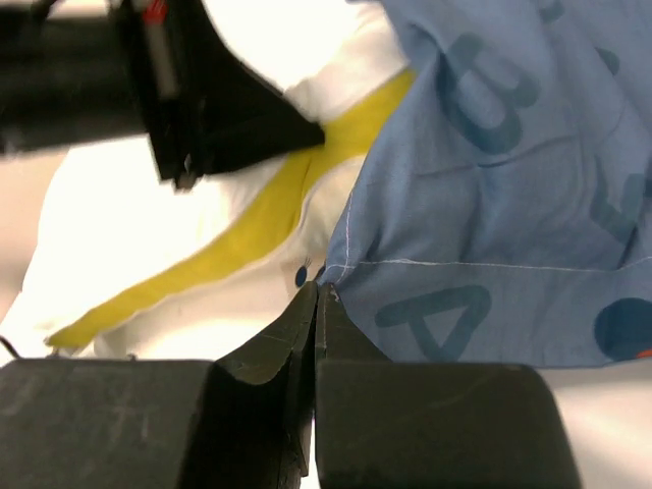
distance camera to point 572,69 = 18.7cm
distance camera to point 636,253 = 18.9cm
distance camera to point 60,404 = 3.1cm
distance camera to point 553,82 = 18.0cm
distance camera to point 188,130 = 19.1cm
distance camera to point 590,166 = 18.1cm
